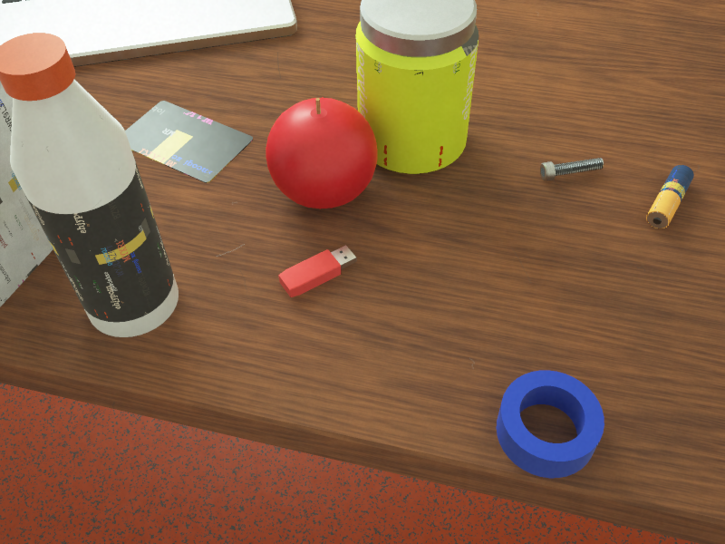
How far is the bottle at x=85, y=189 from where the picture was taken?
Answer: 34.0 cm
Quick one: depth of point x=161, y=48?
Answer: 59.4 cm
distance camera the bolt at x=569, y=168
Answer: 49.7 cm
Compute the depth difference, point x=172, y=106 minus the battery at x=670, y=197.
Answer: 8.6 cm
Work out how far the USB stick at x=315, y=270 is from the camera's viewpoint.
Answer: 44.4 cm
